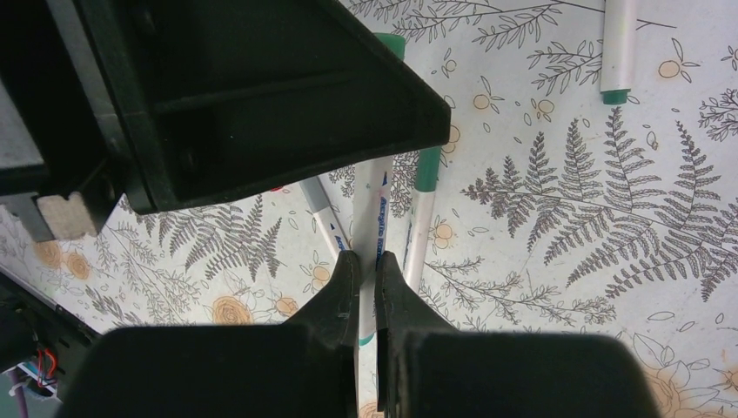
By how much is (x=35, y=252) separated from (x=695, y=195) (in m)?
0.54

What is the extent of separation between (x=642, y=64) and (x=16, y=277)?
57.0 cm

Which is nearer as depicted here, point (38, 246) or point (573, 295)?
point (573, 295)

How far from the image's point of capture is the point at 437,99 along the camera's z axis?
0.366 ft

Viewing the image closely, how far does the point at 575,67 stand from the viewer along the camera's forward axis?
0.19 m

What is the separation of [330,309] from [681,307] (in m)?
0.22

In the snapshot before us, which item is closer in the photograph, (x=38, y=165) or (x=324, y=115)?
(x=38, y=165)

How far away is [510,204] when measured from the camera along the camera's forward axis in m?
0.22

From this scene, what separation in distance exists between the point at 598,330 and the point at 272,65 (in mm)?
232

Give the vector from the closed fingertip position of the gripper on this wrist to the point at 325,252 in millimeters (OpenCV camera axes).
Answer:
(-32, 10, 118)

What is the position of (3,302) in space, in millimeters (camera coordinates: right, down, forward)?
(-378, 91, 381)

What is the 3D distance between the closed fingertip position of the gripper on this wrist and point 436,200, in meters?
0.10

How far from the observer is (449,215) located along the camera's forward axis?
23.3 centimetres

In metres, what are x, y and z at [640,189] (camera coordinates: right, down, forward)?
(0.142, -0.013, 0.197)

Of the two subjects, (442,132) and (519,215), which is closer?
(442,132)

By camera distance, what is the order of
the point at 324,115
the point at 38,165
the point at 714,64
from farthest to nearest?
1. the point at 714,64
2. the point at 324,115
3. the point at 38,165

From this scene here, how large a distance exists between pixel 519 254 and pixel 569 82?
0.10m

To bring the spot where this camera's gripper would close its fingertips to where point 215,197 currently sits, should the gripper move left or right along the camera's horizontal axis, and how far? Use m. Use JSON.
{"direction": "left", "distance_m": 0.036}

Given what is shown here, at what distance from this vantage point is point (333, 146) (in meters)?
0.11

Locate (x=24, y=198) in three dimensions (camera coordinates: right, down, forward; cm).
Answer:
(-5.8, -0.3, 6.2)

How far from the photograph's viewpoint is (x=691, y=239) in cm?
19.6

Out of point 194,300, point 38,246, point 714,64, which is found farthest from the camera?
point 38,246

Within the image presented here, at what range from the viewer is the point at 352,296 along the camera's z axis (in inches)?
3.82

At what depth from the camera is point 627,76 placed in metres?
0.18

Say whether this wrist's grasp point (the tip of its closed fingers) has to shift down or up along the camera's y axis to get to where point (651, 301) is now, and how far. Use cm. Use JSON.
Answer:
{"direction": "down", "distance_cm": 3.1}

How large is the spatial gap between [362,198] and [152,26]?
76 mm

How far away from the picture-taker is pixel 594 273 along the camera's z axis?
0.706 ft
